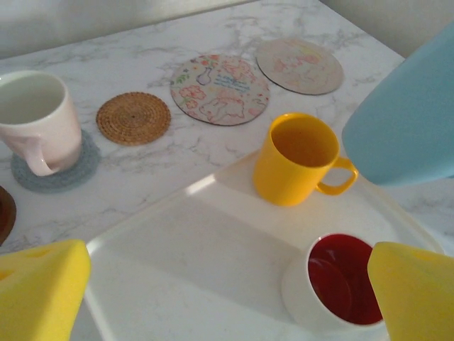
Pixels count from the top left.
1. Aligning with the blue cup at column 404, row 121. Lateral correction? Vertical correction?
4.1 in to the right, 0.6 in up
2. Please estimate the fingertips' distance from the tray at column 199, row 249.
9.3 in
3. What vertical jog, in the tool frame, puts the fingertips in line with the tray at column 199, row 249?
6.5 in down
